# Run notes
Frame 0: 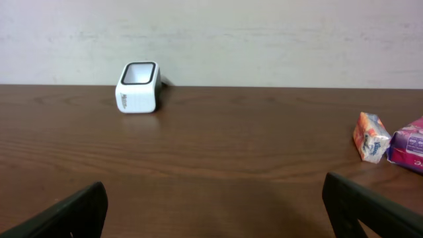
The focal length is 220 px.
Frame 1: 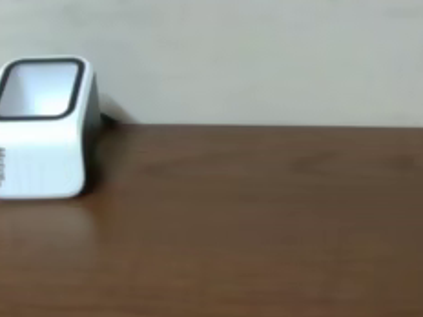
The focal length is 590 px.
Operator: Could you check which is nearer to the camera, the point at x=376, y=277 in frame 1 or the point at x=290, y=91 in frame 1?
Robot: the point at x=376, y=277 in frame 1
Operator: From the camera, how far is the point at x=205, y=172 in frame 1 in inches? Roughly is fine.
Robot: 21 inches
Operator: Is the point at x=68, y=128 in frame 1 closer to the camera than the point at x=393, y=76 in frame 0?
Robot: yes
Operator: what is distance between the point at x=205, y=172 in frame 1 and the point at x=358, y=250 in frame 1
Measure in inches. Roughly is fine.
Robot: 7 inches
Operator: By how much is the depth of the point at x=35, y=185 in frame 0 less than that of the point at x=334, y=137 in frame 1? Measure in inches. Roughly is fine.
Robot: 11 inches
